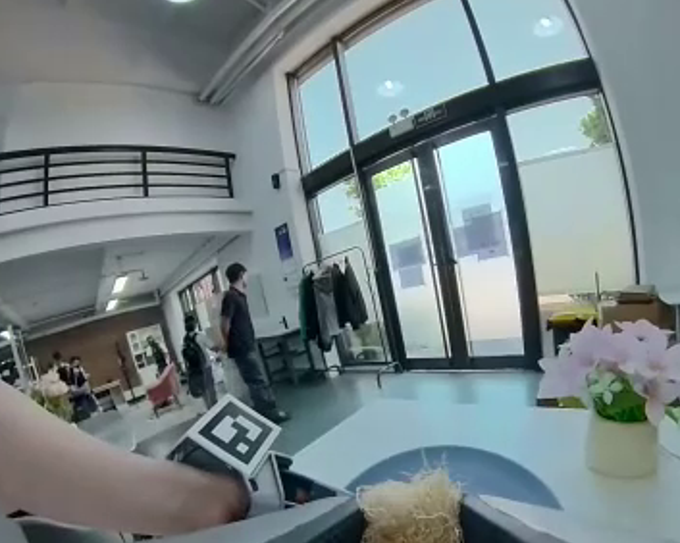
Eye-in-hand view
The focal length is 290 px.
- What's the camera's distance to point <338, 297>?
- approximately 3308 mm
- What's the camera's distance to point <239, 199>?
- approximately 4722 mm
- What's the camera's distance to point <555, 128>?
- approximately 2079 mm
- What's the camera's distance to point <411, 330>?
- approximately 3141 mm
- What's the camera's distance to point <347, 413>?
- approximately 2409 mm
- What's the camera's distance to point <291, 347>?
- approximately 3986 mm
